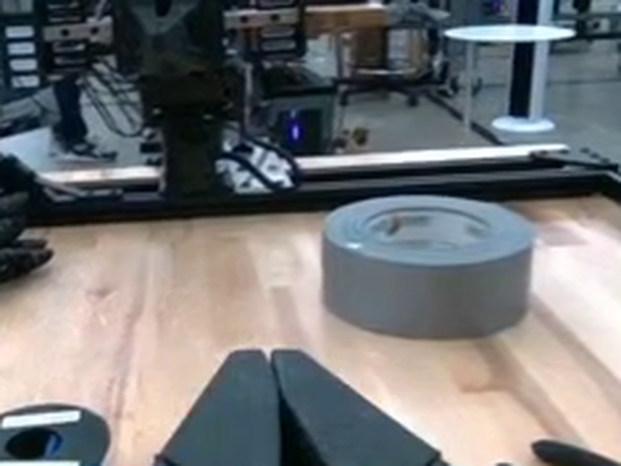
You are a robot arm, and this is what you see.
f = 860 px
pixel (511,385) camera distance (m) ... 0.48
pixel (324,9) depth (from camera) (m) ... 2.12
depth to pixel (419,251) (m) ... 0.54
